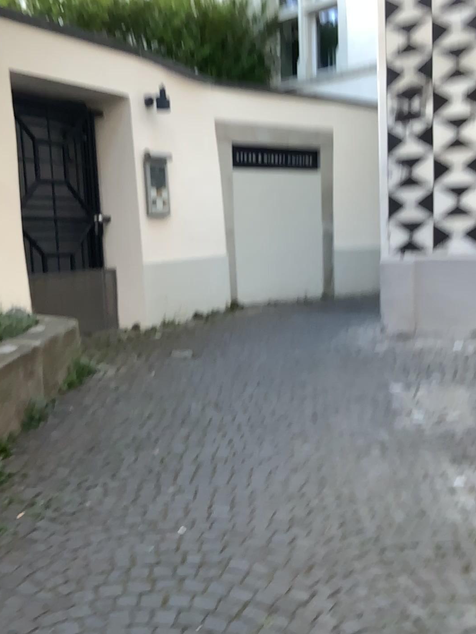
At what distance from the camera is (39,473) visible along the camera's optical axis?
331cm

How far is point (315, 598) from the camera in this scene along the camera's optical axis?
229 cm

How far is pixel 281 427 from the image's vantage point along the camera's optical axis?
3994mm

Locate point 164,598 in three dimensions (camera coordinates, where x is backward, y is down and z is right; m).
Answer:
(-2.27, 0.90, -0.23)

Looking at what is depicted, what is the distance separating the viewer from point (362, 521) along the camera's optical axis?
2.84 m

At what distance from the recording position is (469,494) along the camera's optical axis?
307 cm

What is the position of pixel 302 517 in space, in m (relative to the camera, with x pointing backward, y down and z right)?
(-2.86, 0.80, 0.26)

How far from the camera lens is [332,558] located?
2.55 meters

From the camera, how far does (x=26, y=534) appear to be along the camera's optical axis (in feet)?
8.89

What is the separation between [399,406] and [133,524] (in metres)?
2.08

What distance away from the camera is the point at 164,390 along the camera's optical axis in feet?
15.5

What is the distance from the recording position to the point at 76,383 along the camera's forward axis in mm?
4889

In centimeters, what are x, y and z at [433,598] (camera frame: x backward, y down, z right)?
(-230, 90, 63)
